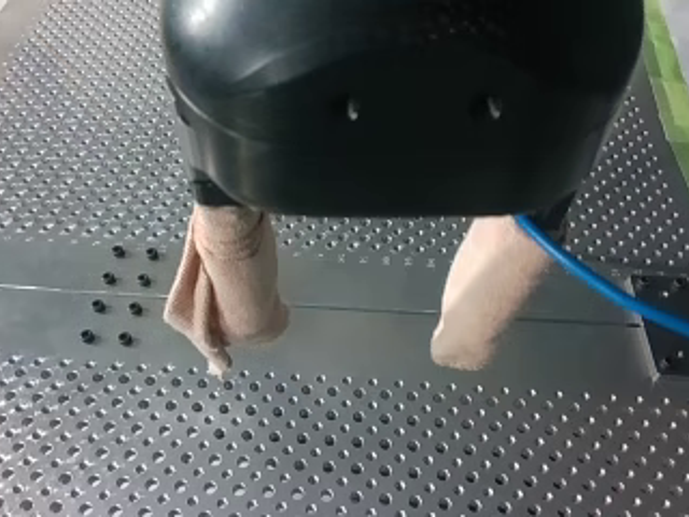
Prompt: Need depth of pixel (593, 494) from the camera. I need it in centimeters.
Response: about 44.9 centimeters

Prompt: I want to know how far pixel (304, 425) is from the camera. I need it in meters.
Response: about 0.474 meters

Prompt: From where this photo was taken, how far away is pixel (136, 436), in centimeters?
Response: about 46.3 centimeters

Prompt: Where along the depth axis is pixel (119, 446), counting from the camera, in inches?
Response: about 18.0 inches

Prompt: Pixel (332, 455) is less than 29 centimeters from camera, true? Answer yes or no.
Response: no

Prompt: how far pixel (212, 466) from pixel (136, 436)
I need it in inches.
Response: about 2.4 inches

